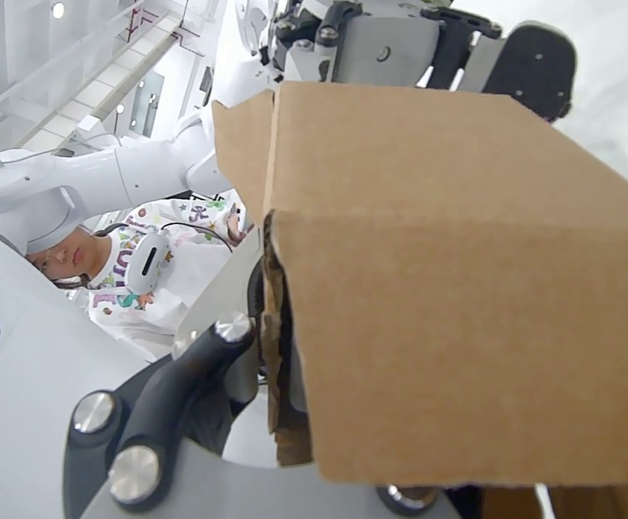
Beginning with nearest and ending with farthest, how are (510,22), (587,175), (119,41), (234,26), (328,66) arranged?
(587,175), (328,66), (234,26), (510,22), (119,41)

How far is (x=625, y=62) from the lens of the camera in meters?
0.242

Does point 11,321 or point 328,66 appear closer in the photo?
point 328,66

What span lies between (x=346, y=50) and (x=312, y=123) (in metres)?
0.109

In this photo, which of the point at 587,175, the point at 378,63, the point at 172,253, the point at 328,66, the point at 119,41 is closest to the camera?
the point at 587,175

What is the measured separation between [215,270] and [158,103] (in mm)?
5583

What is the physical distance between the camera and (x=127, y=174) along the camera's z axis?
47.4cm

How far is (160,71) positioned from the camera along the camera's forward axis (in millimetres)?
5338

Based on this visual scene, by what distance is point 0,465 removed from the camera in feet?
1.021

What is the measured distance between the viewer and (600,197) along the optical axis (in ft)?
0.234

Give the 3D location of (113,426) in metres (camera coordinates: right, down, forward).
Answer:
(-0.037, 0.031, 0.068)

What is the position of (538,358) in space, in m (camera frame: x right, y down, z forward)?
(0.034, 0.015, 0.056)

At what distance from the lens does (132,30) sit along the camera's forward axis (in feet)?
17.613

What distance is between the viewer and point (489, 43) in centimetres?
16.6

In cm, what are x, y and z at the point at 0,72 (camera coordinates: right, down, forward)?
(-375.7, -220.3, 378.2)

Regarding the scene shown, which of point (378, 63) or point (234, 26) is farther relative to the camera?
point (234, 26)

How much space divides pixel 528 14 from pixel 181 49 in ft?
20.684

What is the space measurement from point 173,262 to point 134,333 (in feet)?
0.648

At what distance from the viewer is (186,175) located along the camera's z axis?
1.642 feet

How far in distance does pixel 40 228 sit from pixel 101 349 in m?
0.206

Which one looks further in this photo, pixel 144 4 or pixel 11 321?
pixel 144 4

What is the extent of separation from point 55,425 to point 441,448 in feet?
1.390

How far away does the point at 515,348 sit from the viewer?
5.7 centimetres
